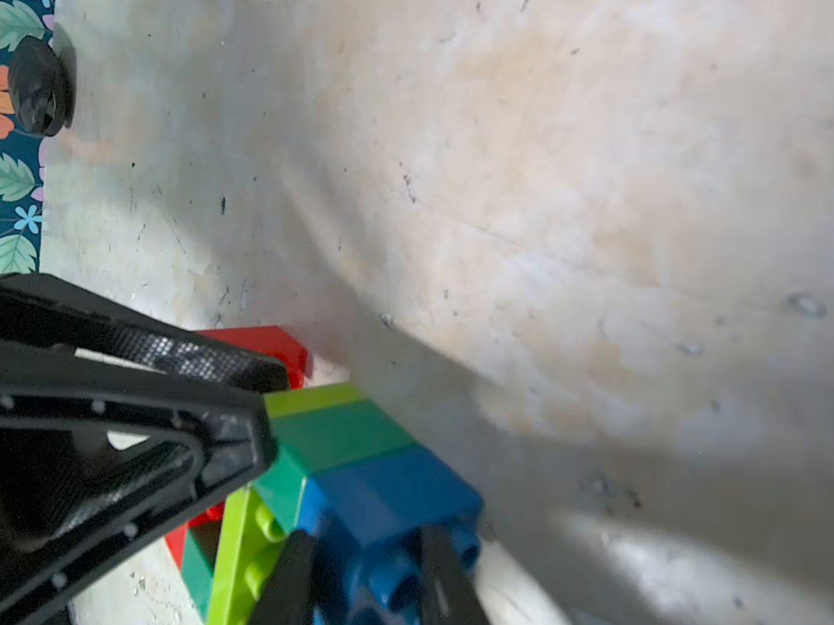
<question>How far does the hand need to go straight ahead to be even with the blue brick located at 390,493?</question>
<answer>about 0.6 centimetres</answer>
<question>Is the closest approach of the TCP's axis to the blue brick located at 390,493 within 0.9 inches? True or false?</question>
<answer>true</answer>
